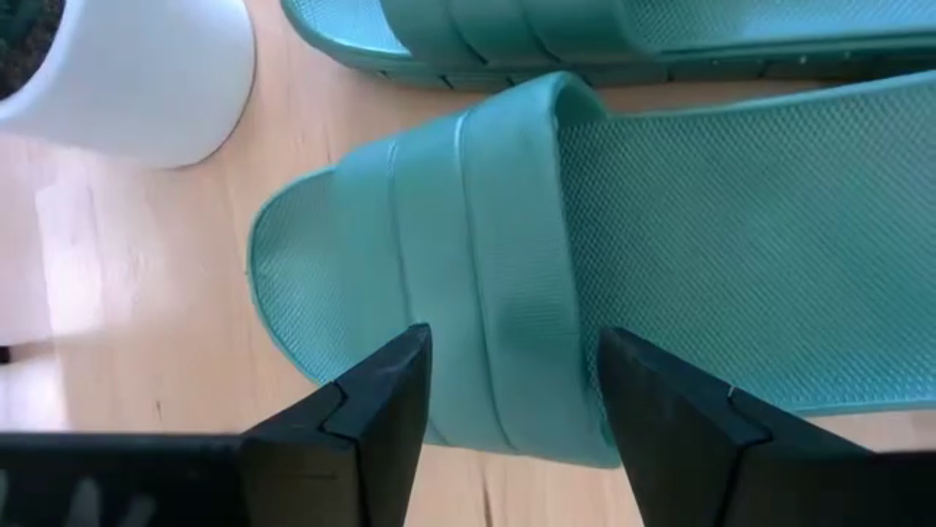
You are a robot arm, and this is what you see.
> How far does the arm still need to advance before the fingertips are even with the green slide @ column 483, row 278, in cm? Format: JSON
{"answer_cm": 1.6}
